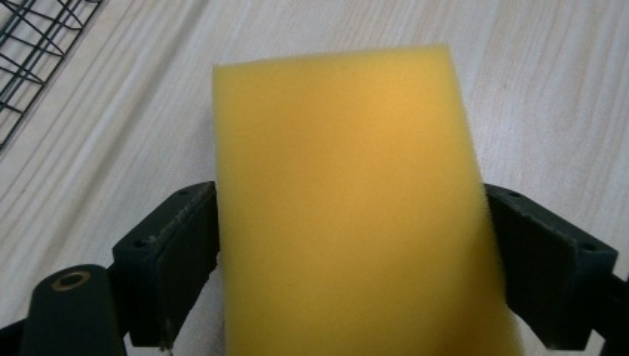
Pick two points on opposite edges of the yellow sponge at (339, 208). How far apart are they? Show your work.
Real size ≈ 6.8 cm
Endpoints: (220, 215), (485, 200)
Size in pixels = sqrt((485 - 220)^2 + (215 - 200)^2) = 265 px
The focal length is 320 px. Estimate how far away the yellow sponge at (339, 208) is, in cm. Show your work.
Distance = focal length * real size / size in pixels = 320 * 6.8 / 265 = 8.2 cm
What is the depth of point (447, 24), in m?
0.131
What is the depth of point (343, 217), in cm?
7.8
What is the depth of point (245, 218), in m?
0.080
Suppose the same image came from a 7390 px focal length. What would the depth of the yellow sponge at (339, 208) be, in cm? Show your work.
Distance = focal length * real size / size in pixels = 7390 * 6.8 / 265 = 189.6 cm
